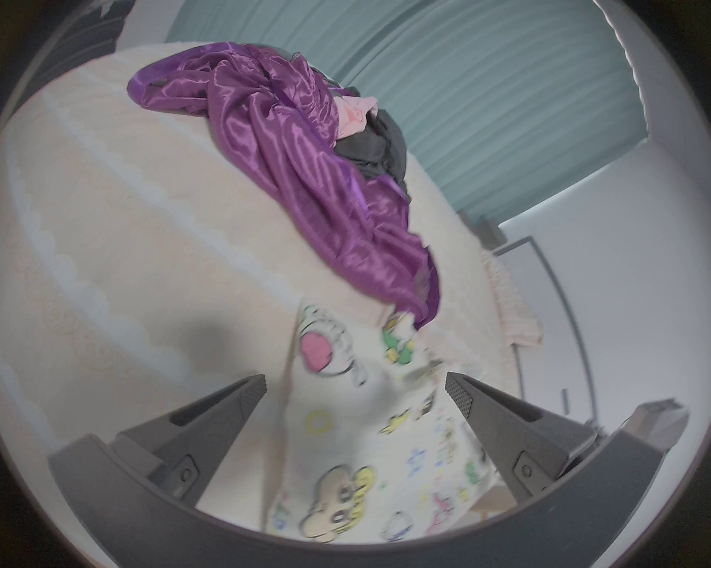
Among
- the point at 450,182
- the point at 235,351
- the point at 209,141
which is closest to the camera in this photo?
the point at 235,351

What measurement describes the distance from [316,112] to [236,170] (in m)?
0.167

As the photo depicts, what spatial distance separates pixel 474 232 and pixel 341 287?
1.880 m

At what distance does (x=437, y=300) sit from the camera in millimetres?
229

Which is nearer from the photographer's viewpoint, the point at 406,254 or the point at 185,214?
the point at 185,214

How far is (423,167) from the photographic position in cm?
125.8

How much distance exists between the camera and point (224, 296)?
0.103 metres

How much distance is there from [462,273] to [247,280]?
0.600 metres

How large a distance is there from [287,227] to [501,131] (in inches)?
65.62

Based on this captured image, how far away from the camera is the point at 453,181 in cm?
130.3

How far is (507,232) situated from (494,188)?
0.420m

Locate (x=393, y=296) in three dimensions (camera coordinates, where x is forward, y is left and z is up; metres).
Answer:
(0.191, -0.039, -0.012)

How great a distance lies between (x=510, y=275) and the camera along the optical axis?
1.205 meters

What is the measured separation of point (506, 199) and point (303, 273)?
1975mm

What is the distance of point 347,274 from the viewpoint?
0.170 metres

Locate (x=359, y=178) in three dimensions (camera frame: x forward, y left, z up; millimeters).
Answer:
(243, -6, 145)

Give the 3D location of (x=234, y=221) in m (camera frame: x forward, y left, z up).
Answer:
(0.124, 0.088, 0.046)

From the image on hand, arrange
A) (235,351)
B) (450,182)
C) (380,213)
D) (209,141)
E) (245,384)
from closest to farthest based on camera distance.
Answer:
1. (245,384)
2. (235,351)
3. (209,141)
4. (380,213)
5. (450,182)

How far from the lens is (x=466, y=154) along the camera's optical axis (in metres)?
1.111

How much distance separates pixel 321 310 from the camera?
145 mm

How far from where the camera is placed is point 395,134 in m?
0.344

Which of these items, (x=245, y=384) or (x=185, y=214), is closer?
(x=245, y=384)

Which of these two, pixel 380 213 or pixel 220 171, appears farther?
pixel 380 213
